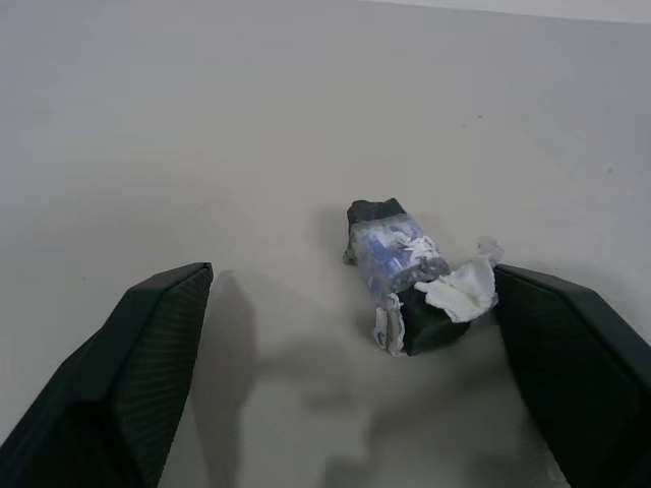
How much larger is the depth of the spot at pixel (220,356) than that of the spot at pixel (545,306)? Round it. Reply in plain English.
Around 2 cm, I think.

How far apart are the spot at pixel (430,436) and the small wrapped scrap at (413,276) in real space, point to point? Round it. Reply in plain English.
They're about 3 cm apart.

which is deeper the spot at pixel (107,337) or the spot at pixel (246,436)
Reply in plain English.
Farther: the spot at pixel (246,436)

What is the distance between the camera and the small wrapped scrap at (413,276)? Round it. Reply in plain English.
Around 9 cm.

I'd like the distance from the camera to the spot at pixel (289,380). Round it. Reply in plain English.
Looks like 9 cm.

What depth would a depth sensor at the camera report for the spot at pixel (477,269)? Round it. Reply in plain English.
The spot at pixel (477,269) sits about 9 cm away.

